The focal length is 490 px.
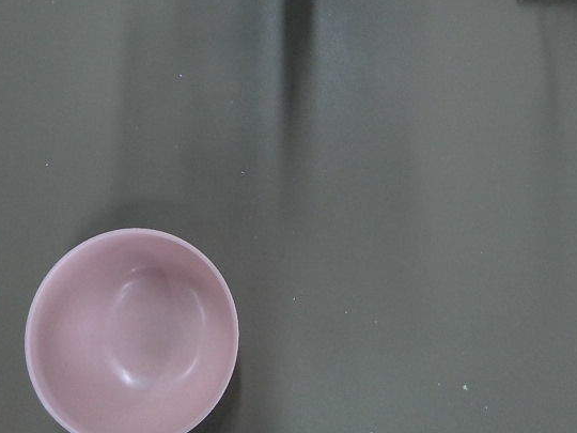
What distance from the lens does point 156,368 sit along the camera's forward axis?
36.6 centimetres

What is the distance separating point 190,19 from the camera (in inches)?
15.37

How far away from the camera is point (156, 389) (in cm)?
36.1

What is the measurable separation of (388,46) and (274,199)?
15.3cm

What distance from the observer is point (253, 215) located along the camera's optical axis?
38.0 centimetres

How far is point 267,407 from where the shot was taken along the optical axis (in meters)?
0.37

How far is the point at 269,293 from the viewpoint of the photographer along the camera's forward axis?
376 millimetres

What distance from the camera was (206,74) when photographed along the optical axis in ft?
1.27

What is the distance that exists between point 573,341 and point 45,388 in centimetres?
37.5

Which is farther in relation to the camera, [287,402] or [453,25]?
[453,25]

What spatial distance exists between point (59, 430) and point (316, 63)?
34.0 cm

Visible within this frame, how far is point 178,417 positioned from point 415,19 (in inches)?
13.61

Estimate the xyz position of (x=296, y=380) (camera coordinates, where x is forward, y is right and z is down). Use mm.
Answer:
(371, 6, 121)

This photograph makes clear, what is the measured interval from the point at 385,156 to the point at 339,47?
0.311 feet

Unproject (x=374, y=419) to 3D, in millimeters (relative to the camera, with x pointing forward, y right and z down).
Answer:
(370, 63, 149)

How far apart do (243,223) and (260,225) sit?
13 millimetres

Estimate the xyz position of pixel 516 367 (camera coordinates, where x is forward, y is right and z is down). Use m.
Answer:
(0.375, 0.170, 0.112)

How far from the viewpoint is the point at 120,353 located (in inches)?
14.37

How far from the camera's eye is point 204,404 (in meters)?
0.33
